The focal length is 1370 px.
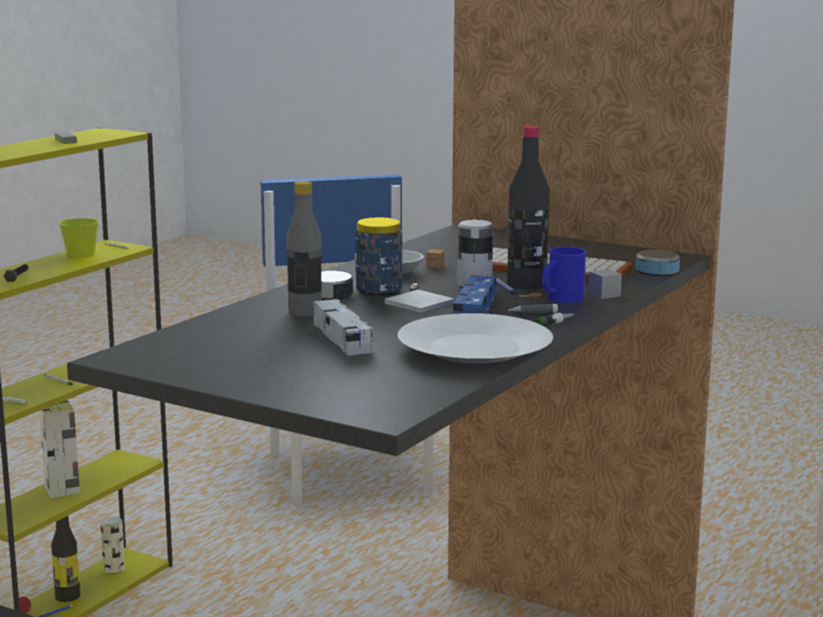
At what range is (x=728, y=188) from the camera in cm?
563.3

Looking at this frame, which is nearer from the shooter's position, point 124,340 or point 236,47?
point 124,340

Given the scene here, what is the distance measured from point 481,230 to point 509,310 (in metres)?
0.205

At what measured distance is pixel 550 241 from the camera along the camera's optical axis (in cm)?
296.5

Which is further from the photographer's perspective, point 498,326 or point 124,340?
point 124,340

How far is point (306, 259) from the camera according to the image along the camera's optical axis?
2.361m

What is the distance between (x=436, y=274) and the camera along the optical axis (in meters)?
2.677

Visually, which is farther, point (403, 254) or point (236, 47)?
point (236, 47)

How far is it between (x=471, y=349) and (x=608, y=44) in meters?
0.953

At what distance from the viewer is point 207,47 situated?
22.340 ft

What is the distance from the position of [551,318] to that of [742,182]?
349.1 centimetres

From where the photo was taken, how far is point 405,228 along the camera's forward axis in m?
6.470

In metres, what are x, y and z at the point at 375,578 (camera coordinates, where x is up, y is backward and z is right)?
(-0.670, -3.392, -0.091)

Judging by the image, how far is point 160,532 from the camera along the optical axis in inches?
143.38

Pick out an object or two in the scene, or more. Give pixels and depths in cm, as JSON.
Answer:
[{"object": "box", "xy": [344, 327], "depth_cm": 217.5}, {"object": "can", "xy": [474, 249], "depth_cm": 253.9}]

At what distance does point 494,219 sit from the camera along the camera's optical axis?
3085 millimetres

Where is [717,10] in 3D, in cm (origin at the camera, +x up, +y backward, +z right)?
(59.1, -271.0, 60.8)

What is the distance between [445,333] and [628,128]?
32.84 inches
